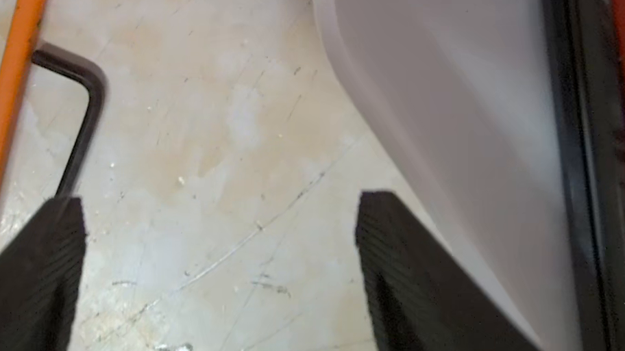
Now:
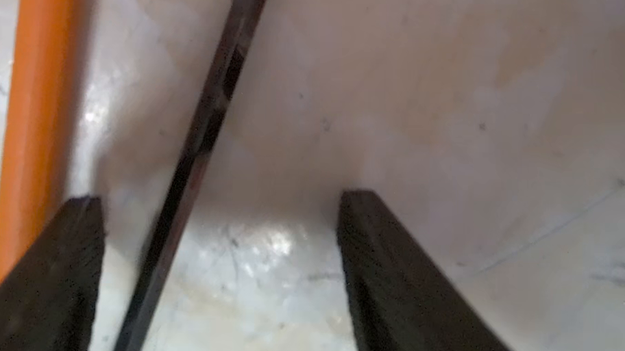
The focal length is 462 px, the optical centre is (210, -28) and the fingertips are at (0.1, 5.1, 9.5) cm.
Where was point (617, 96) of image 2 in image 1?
[253, 181]
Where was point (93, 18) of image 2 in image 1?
[17, 138]
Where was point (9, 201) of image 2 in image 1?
out of view
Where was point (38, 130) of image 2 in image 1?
out of view
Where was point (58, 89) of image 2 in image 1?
out of view
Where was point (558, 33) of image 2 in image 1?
[224, 150]
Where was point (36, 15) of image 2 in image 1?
out of view
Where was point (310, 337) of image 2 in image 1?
[112, 322]
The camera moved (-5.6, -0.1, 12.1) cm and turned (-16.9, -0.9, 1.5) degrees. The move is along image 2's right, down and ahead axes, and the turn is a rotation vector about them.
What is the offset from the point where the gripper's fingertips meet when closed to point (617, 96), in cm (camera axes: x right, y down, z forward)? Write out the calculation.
In image 1: (253, 181)
Lens distortion: small
Without the rotation = (253, 181) rotated by (16.9, 0.9, -1.5) degrees = (260, 31)
Shift in x = 260 − 617 = -357 px
Pixels from centre = 260 − 210 = 50 px
Depth = (focal length × move right − pixels from centre × move ahead) / shift = (462 × (-5.6) − 50 × 12.1) / (-357) = (-2587.2 − 605) / (-357) = -3192.2 / (-357) = 8.9 cm
Right of the camera ≈ 7.8 cm
Down from the camera ≈ 2.2 cm
From the fingertips = (right, down, depth) − fingertips = (7.8, 2.2, 8.9) − (0.1, 5.1, 9.5) = (7.7, -2.9, -0.6) cm
Would closing now pinch that exact spot? no
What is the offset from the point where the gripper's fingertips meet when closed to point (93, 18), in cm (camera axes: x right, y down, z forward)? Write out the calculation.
In image 1: (17, 138)
Lens distortion: small
Without the rotation = (17, 138) rotated by (16.9, 0.9, -1.5) degrees = (39, -1)
Shift in x = 39 − 93 = -54 px
Pixels from centre = 39 − 210 = -171 px
Depth = (focal length × move right − pixels from centre × move ahead) / shift = (462 × (-5.6) − (-171) × 12.1) / (-54) = (-2587.2 − (-2069.1)) / (-54) = -518.1 / (-54) = 9.6 cm
Right of the camera = (x − centre x) × depth / focal length = (93 − 210) × 9.6 / 462 = -2.4 cm
Down from the camera = (y − centre y) × depth / focal length = (18 − (-28)) × 9.6 / 462 = 1.0 cm
From the fingertips = (right, down, depth) − fingertips = (-2.4, 1.0, 9.6) − (0.1, 5.1, 9.5) = (-2.5, -4.1, 0.1) cm
Would closing now pinch that exact spot? no
